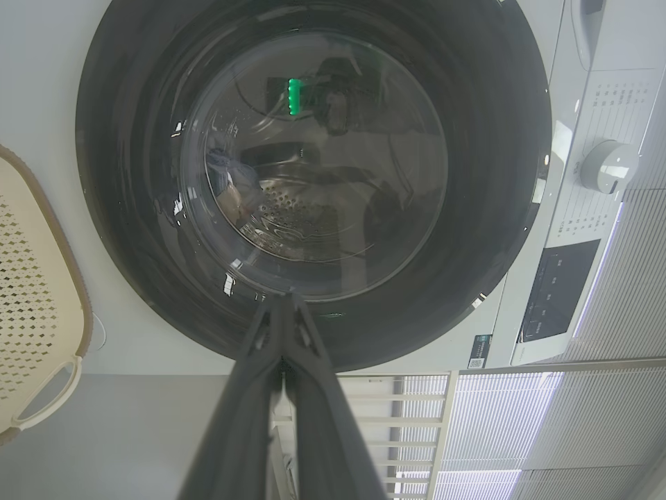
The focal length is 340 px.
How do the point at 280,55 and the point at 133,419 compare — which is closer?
the point at 280,55

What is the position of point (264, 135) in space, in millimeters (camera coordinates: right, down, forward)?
(-74, -125, 372)

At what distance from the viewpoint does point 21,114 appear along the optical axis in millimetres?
347

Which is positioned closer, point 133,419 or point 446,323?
point 446,323

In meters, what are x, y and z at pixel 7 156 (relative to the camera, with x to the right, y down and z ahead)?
(-0.364, -0.107, 0.336)

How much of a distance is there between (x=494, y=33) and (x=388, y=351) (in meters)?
0.347

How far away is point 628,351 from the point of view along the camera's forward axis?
76.8 cm

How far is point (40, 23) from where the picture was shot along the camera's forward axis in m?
0.313

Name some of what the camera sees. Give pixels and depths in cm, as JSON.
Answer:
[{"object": "door", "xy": [125, 207], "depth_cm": 36.4}]

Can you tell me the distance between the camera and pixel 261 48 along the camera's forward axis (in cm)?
33.2

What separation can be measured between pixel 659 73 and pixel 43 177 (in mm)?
694

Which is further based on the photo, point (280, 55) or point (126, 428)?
point (126, 428)

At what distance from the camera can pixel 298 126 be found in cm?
36.9

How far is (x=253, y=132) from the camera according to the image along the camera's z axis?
0.370 m

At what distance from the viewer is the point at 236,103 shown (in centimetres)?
35.5

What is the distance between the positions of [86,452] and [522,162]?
85.3 centimetres

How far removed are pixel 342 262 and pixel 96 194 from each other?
0.297 m

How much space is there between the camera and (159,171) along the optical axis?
364 mm
